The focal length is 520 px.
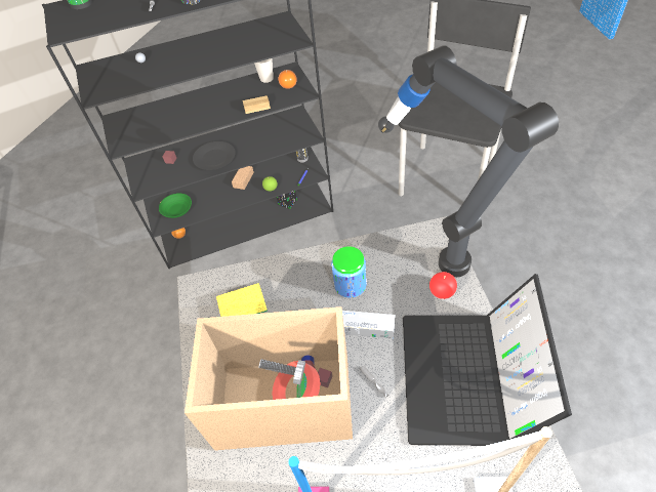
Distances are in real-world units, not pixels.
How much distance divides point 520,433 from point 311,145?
5.028ft

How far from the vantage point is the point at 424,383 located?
1.18 meters

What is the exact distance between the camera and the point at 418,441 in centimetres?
109.8

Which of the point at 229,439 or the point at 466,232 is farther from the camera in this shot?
the point at 466,232

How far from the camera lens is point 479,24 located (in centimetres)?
221.8

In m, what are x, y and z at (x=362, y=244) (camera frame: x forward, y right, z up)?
(1.455, 0.097, 0.004)

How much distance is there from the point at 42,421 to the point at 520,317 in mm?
1865

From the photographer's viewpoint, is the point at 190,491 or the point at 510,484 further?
the point at 190,491

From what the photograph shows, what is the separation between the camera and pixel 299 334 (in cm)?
113.8

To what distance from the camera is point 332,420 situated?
103.3cm

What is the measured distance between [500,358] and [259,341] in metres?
0.55

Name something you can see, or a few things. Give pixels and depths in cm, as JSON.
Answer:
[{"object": "laptop", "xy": [483, 373], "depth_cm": 117.8}, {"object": "sponge", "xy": [242, 301], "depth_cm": 133.1}, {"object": "bolt", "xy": [285, 369], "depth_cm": 106.3}, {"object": "jar", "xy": [349, 272], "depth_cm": 125.9}]

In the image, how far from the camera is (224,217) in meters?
2.65

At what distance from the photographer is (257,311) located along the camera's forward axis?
1329mm

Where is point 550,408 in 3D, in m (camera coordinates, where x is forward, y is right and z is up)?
(0.980, 0.427, -0.312)

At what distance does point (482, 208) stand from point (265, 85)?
1.33 meters

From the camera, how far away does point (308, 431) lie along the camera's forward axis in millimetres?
1072

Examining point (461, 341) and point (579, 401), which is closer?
point (461, 341)
